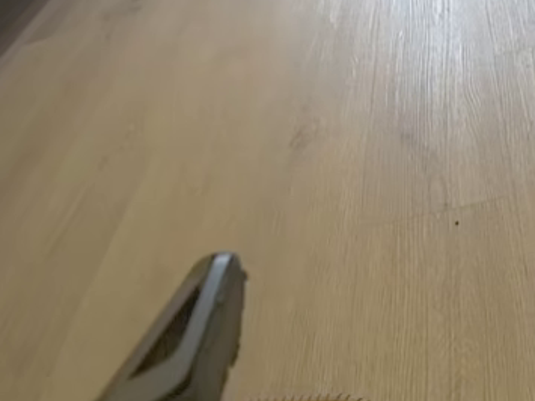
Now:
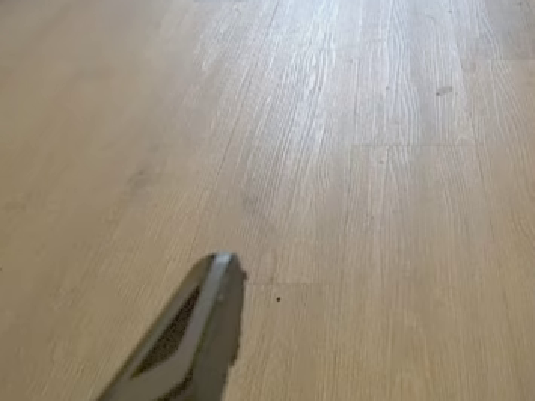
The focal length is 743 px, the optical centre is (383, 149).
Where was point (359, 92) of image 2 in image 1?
[490, 1]
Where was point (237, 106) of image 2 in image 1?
[373, 46]
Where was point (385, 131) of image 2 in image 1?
[526, 33]
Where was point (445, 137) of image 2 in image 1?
out of view
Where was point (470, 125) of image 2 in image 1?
out of view
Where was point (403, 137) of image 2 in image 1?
out of view
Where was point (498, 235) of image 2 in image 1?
out of view
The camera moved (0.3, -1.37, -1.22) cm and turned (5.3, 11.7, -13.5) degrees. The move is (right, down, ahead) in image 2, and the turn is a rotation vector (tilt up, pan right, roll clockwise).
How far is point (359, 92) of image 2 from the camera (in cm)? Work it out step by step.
Same point in image 1: (490, 1)
Lens distortion: small
With the camera's turn undone = (490, 1) rotated by (-5.3, -11.7, 13.5) degrees = (361, 83)
Shift in y = 83 - 92 = -9 px, too small to triangulate
Depth ≈ 121.5 cm
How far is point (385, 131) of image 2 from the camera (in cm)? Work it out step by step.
Same point in image 1: (526, 33)
Lens distortion: small
With the camera's turn undone = (526, 33) rotated by (-5.3, -11.7, 13.5) degrees = (388, 122)
Shift in y = 122 - 131 = -9 px, too small to triangulate
Depth ≈ 110.9 cm
